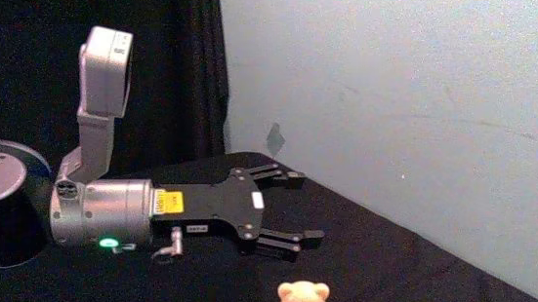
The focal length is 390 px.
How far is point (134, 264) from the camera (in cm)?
47.3
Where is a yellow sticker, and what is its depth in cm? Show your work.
Location: (167, 201)
Edge pixels: (154, 201), (183, 201)
Size in the image = 183 - 154 = 29 px
Physical size ~ 2.4 cm
Depth = focal length * physical size / size in the image = 390 * 2.4 / 29 = 32.3 cm
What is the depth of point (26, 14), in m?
0.715
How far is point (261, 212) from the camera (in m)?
0.334
